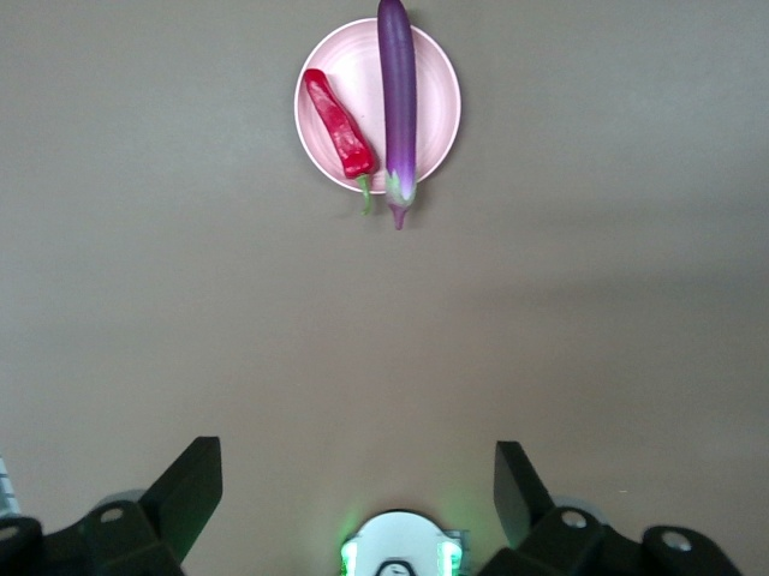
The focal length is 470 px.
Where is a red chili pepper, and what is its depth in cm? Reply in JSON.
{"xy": [353, 150], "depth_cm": 54.6}
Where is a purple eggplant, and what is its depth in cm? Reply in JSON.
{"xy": [393, 27], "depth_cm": 49.9}
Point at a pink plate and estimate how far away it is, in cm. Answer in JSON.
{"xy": [345, 54], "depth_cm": 55.5}
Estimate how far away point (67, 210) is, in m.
0.639
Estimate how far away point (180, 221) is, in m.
0.633
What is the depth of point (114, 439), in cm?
73.5
